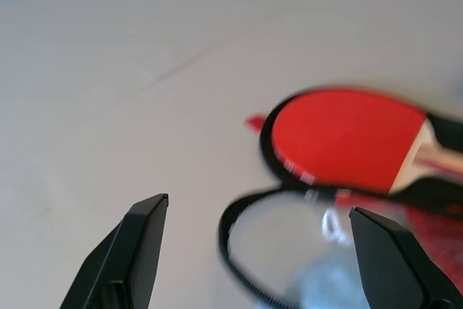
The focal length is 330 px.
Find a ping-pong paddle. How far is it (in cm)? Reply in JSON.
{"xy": [339, 136], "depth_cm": 32.8}
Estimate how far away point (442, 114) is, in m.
0.340
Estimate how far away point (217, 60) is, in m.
0.439
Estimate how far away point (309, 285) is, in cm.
26.8
